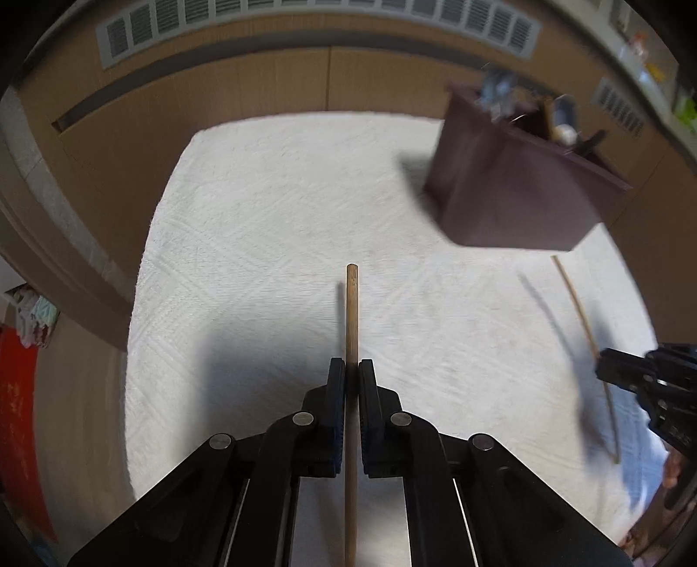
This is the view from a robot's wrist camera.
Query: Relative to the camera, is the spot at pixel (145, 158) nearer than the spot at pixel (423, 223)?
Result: No.
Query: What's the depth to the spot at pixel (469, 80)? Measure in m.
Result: 0.262
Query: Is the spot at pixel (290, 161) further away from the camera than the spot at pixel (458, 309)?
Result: Yes.
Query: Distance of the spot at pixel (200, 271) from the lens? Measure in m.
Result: 0.163
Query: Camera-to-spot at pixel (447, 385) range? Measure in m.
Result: 0.144
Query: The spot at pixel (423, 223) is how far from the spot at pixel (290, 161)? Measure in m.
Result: 0.137
